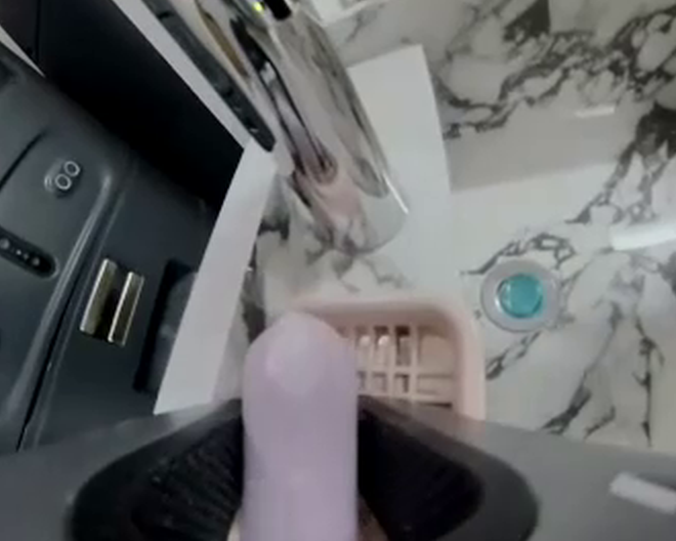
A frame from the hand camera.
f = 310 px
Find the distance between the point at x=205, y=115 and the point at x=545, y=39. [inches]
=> 19.8
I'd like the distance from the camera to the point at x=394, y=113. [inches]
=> 7.7
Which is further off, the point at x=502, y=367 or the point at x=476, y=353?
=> point at x=502, y=367
